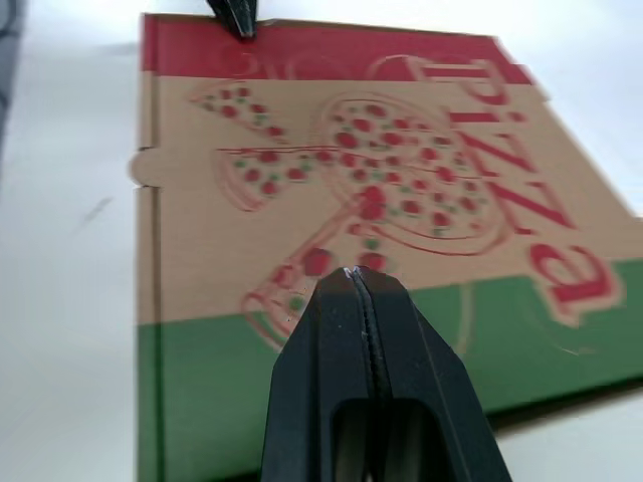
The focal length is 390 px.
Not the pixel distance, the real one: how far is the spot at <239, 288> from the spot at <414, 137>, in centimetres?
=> 9.6
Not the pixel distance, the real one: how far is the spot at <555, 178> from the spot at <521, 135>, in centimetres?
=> 3.2
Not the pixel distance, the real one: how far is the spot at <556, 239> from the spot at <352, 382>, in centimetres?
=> 14.6
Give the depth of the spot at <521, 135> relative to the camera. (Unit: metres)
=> 0.208
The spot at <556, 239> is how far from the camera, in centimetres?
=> 16.7
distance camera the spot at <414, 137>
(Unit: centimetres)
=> 16.3
